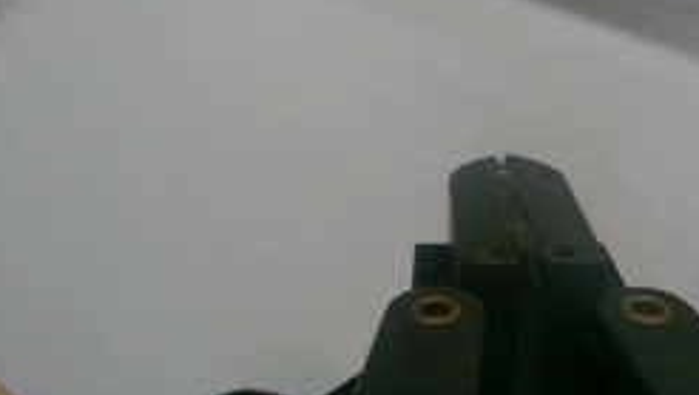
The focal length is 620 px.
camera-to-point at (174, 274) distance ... 25.5 cm
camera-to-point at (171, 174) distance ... 27.8 cm
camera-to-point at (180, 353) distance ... 23.9 cm
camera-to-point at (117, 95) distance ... 30.8 cm
